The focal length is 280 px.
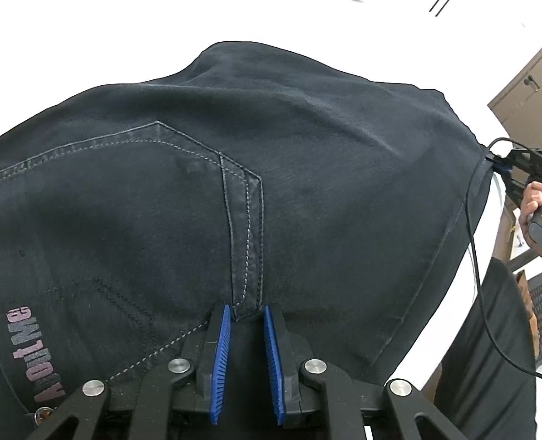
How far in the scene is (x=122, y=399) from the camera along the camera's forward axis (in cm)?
5.5

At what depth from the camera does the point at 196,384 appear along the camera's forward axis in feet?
0.214

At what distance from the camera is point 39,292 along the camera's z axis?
0.088m

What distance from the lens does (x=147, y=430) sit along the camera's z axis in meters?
0.044

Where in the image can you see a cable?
(478,288)

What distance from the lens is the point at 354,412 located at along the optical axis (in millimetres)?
54

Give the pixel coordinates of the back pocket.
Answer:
[109, 221]

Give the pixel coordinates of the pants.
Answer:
(173, 203)
